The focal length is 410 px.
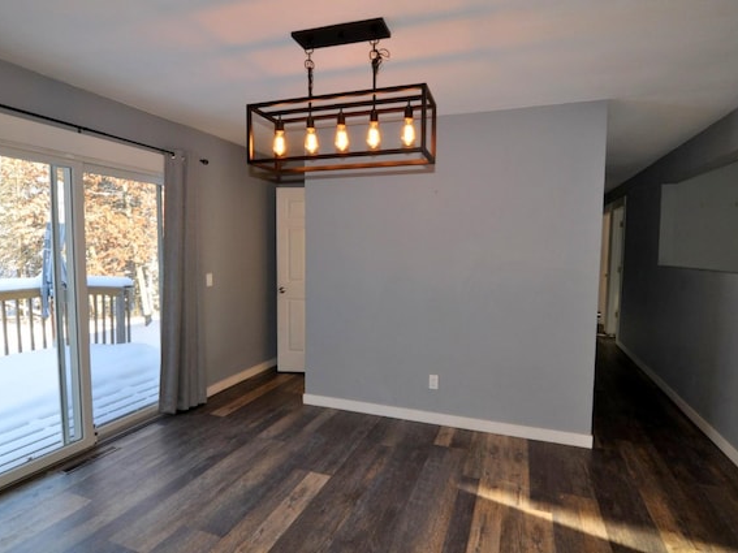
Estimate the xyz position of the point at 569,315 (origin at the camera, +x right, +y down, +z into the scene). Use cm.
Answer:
(151, 29, 313)

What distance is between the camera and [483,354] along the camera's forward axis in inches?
133

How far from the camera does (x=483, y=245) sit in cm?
331

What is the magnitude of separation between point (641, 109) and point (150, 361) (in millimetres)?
4607

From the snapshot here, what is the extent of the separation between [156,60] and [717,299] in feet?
14.3

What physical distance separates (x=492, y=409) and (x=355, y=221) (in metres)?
1.95

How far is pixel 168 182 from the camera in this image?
135 inches

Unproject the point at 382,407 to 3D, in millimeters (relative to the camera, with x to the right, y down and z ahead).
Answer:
(115, 1176, 3696)

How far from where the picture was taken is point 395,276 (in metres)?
3.59

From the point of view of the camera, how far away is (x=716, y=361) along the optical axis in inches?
129

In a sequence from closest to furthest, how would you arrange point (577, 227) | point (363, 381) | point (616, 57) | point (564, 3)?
point (564, 3) → point (616, 57) → point (577, 227) → point (363, 381)

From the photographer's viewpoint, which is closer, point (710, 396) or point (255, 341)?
point (710, 396)

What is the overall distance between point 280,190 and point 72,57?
247 cm

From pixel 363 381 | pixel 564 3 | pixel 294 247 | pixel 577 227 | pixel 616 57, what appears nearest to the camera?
pixel 564 3

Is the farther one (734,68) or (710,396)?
(710,396)

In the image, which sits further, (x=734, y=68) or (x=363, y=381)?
(x=363, y=381)

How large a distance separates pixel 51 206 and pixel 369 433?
2.82 m

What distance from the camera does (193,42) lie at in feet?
7.15

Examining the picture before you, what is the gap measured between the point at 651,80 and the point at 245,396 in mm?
4133

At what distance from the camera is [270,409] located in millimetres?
3786

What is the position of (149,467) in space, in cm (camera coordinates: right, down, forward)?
(-148, 129, 277)

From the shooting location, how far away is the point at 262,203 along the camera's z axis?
15.7ft

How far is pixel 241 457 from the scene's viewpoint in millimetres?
2920
